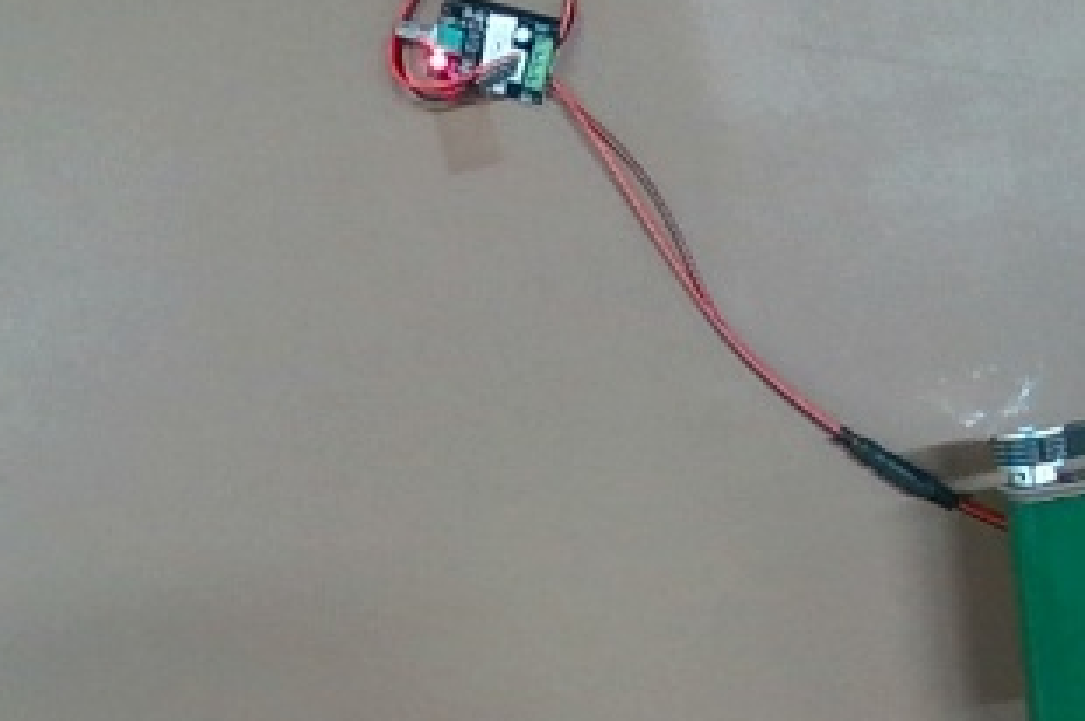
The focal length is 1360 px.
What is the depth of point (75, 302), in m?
0.583
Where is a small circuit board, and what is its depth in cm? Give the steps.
Position in the image: (477, 33)
Endpoints: (437, 34), (552, 63)
Apparent span = √((552 - 437)² + (63 - 34)²) = 119 px
Actual span ≈ 4.8 cm
Depth = focal length · actual span / apparent span = 1360 · 4.8 / 119 = 54.9 cm
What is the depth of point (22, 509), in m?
0.598
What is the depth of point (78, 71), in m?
0.567
